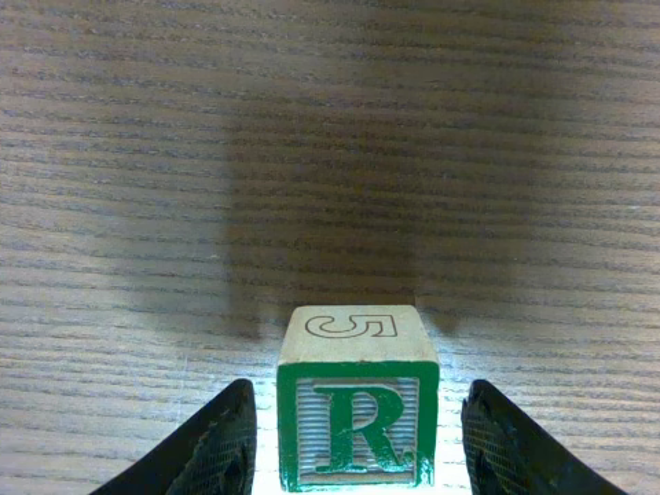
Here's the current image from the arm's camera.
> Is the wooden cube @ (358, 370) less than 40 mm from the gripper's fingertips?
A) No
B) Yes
B
